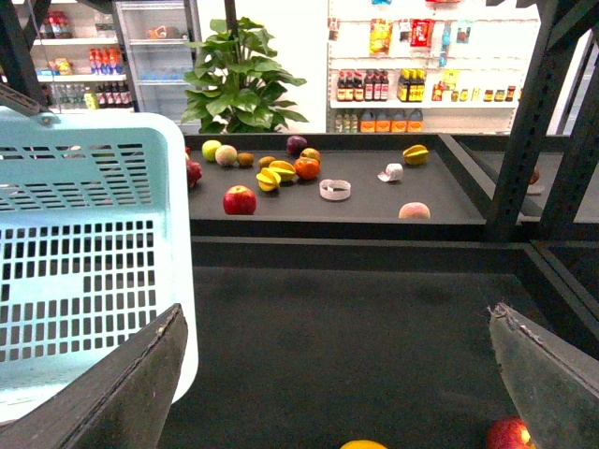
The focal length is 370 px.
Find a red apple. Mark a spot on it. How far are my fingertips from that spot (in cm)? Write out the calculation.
Where the fingertips would meet: at (329, 312), depth ≈ 10.0 cm
Red apple: at (239, 199), depth ≈ 102.2 cm
Forward = object depth − fingertip depth = 102.2 − 10.0 = 92.2 cm
Right of the fingertips ≈ -17.5 cm
Down from the fingertips ≈ -10.3 cm
Straight-line distance = √(forward² + right² + down²) = √(92.2² + (-17.5)² + (-10.3)²) = 94.4 cm
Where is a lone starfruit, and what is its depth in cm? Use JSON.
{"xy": [417, 154], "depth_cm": 129.7}
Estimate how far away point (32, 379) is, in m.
0.435
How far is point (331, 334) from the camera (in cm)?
67.4
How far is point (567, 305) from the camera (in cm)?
64.2
